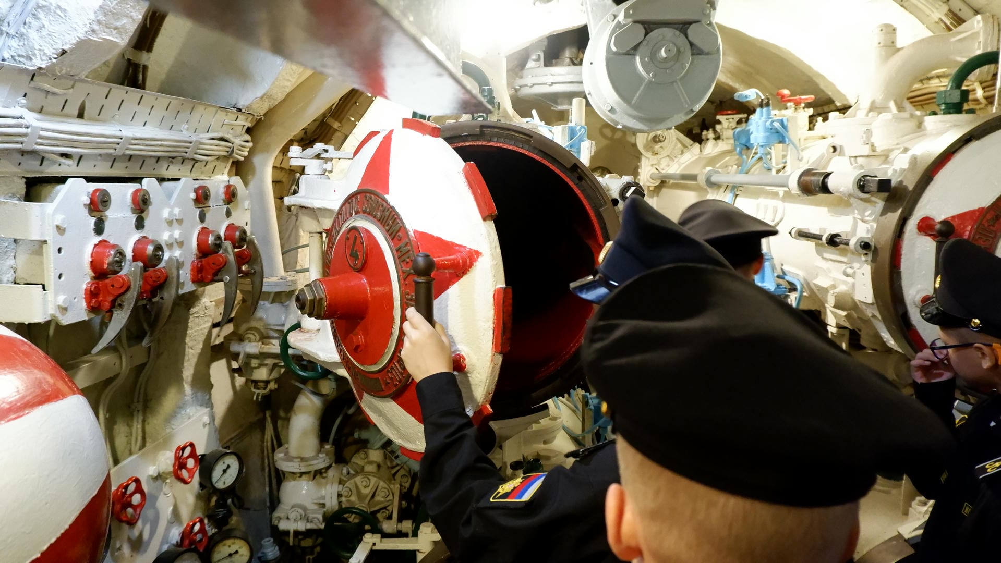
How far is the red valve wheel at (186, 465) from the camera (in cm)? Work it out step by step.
Opposite edges: (189, 441), (185, 484)
True span ~ 8.7 cm
Apparent span = sqrt((189 - 185)**2 + (484 - 441)**2) = 43 px
Focal length ~ 690 px
Depth = focal length * true span / apparent span = 690 * 8.7 / 43 = 139.6 cm
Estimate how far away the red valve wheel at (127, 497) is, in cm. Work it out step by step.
Opposite edges: (130, 476), (130, 525)
True span ~ 8.6 cm
Apparent span = 525 - 476 = 49 px
Depth = focal length * true span / apparent span = 690 * 8.6 / 49 = 121.1 cm
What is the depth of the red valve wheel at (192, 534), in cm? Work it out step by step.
Opposite edges: (199, 517), (200, 552)
True span ~ 7.2 cm
Apparent span = sqrt((200 - 199)**2 + (552 - 517)**2) = 35 px
Depth = focal length * true span / apparent span = 690 * 7.2 / 35 = 141.9 cm
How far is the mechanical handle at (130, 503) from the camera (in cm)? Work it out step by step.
Opposite edges: (130, 476), (130, 525)
True span ~ 8.6 cm
Apparent span = 525 - 476 = 49 px
Depth = focal length * true span / apparent span = 690 * 8.6 / 49 = 121.1 cm
